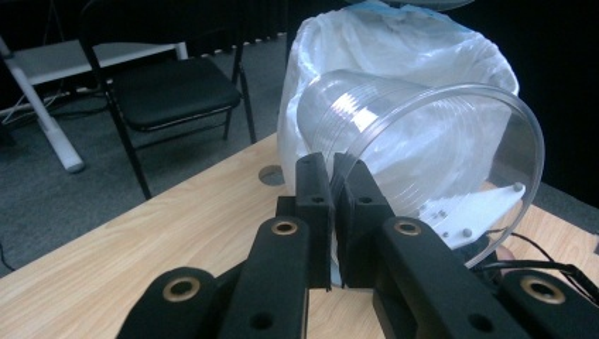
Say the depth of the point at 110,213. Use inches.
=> About 46.4 inches.
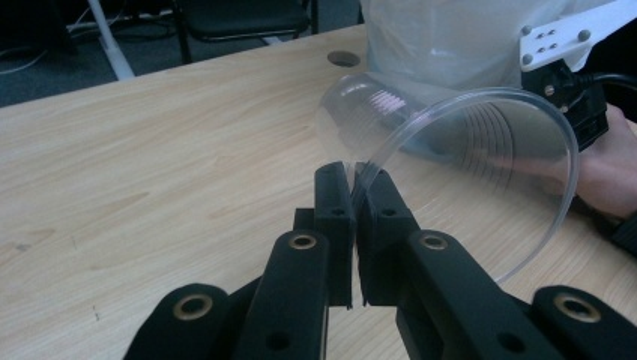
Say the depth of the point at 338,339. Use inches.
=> About 8.6 inches.
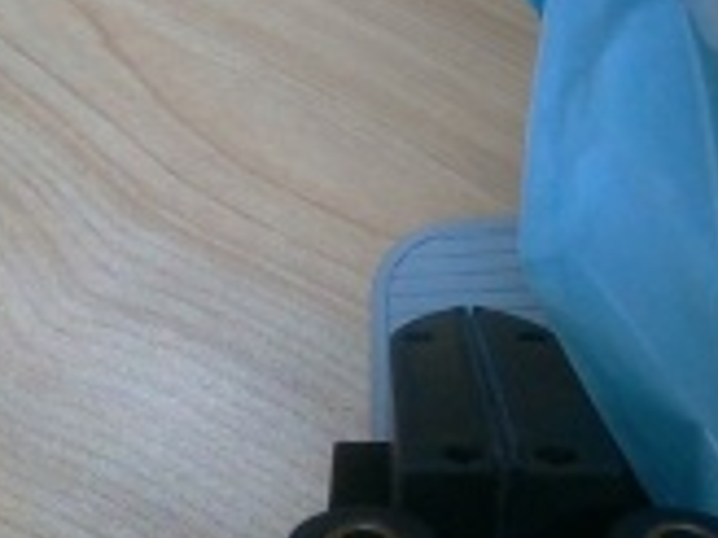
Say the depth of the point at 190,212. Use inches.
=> About 5.8 inches.
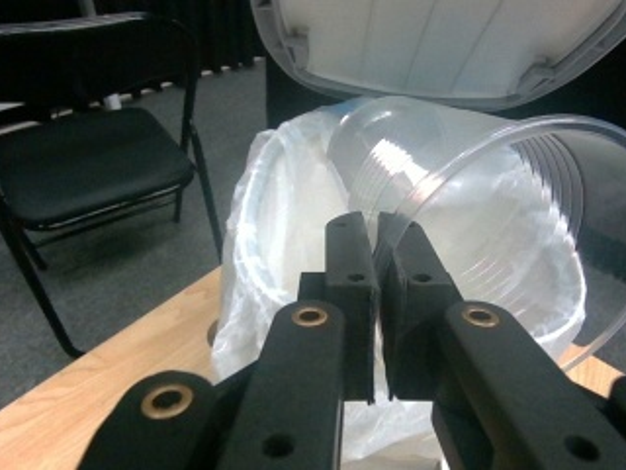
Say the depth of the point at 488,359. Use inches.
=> About 2.4 inches.
